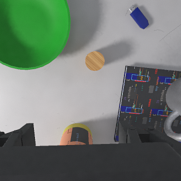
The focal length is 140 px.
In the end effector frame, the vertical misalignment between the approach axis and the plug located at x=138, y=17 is 131 mm up.
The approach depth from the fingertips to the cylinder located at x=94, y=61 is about 82 mm.
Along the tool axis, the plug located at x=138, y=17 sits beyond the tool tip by 108 mm.
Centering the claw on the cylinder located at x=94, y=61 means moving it 21 mm right and 66 mm up.
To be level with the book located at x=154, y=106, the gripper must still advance 109 mm.
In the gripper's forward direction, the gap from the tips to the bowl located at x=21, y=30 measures 110 mm.
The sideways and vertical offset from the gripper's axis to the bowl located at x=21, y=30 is 89 mm left and 112 mm up.
